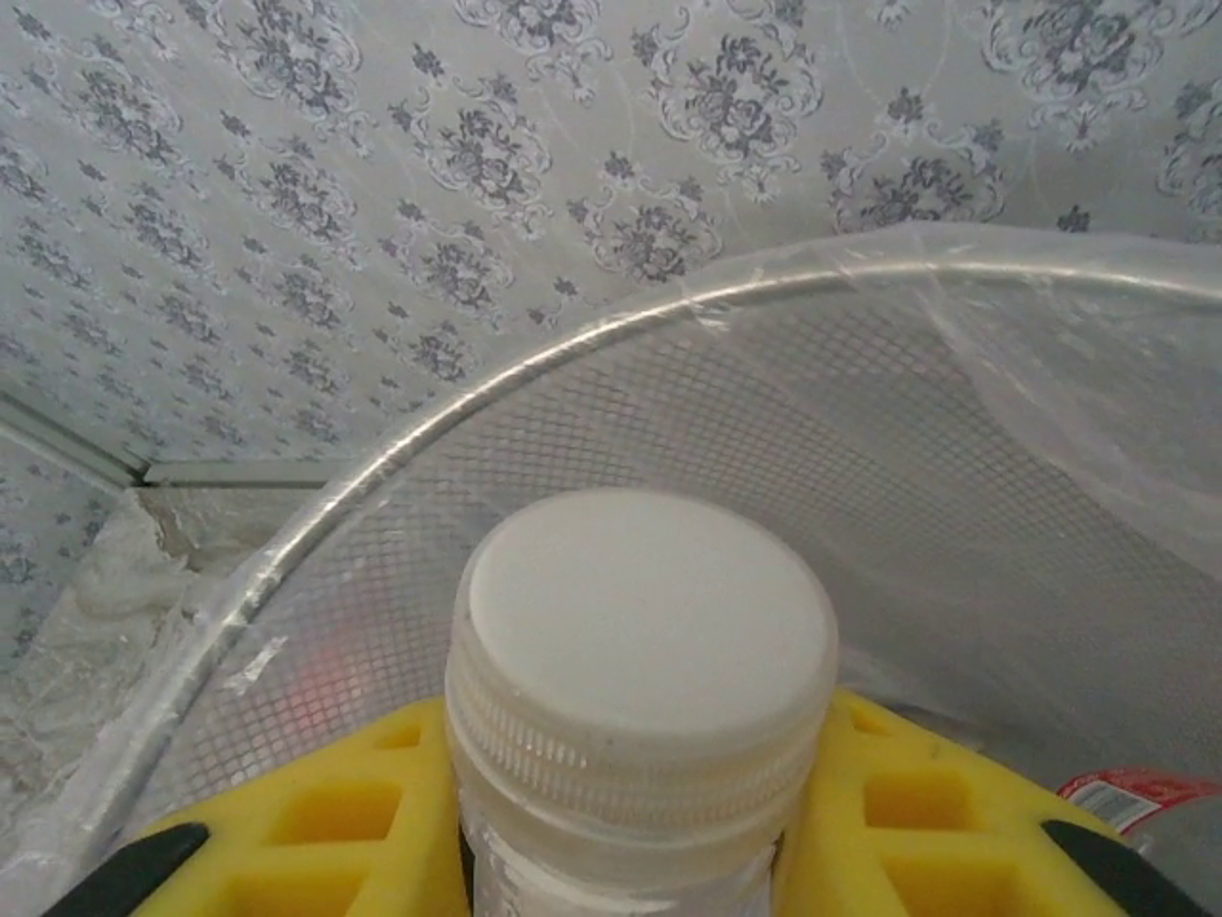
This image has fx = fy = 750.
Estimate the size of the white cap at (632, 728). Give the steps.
Actual size ~ 3.9 cm
Edges: (611, 880), (666, 494)
Apparent size = sqrt((666 - 611)**2 + (880 - 494)**2) = 390 px
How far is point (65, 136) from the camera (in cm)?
38.1
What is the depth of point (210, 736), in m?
0.162
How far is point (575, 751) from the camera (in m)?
0.060
